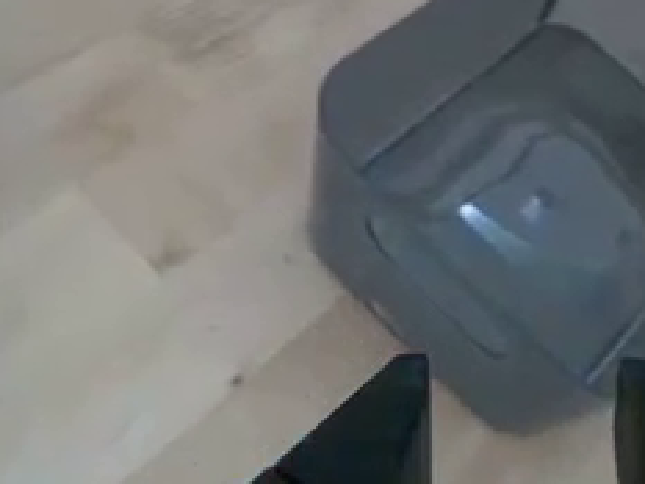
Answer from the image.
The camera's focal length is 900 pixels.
Relative to the camera, is the surface at 435,181 farther off than the surface at 408,53? True or false? -> True.
What's the range from the camera to the surface at 469,421? -> 322 millimetres.
Is the surface at 325,360 out past 200 millimetres from the camera? True or false? -> True.
depth of the surface at 585,441 -> 325 millimetres.
What's the range from the camera to the surface at 250,452? -> 306 millimetres.
